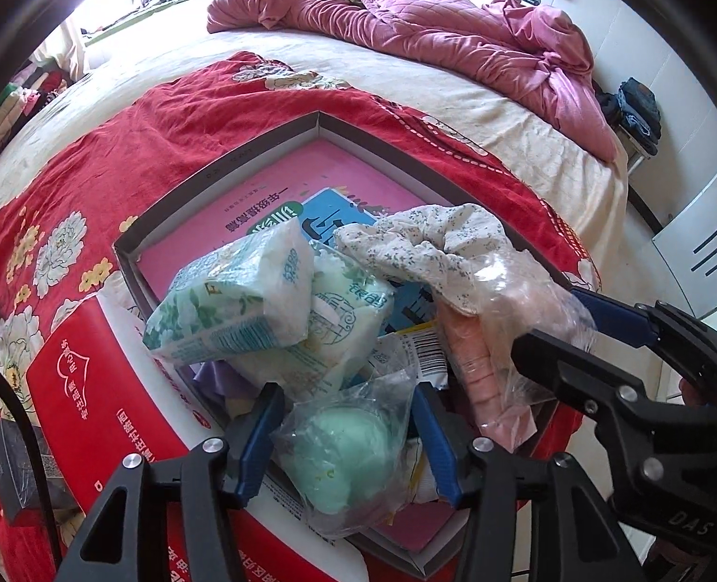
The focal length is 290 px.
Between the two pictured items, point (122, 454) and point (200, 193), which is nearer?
point (122, 454)

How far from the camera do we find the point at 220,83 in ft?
1.117

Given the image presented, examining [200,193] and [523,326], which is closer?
[523,326]

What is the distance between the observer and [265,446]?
0.269 ft

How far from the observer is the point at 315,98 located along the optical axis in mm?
284

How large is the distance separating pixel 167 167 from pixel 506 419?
36.4 cm

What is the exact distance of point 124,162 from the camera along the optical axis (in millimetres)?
249

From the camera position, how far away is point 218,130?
271 mm

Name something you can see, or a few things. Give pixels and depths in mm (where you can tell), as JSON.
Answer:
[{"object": "pink book", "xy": [269, 211], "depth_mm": 217}, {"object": "shallow grey box", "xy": [212, 183], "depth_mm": 212}, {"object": "floral cloth", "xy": [424, 249], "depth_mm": 138}, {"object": "clear bag", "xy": [339, 456]}]

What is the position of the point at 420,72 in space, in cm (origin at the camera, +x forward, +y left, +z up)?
(41.8, -11.8, 41.4)

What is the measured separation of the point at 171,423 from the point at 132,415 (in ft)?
0.054

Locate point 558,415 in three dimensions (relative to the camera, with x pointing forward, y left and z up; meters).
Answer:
(0.166, -0.154, -0.091)

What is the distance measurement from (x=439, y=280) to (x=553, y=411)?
0.114 meters

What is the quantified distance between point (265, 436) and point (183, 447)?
3.2 cm

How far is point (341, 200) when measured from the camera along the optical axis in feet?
0.753

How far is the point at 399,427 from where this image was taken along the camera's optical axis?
10.2 centimetres

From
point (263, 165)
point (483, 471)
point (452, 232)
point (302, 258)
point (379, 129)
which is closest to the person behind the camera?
point (483, 471)

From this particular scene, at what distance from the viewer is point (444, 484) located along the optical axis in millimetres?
68
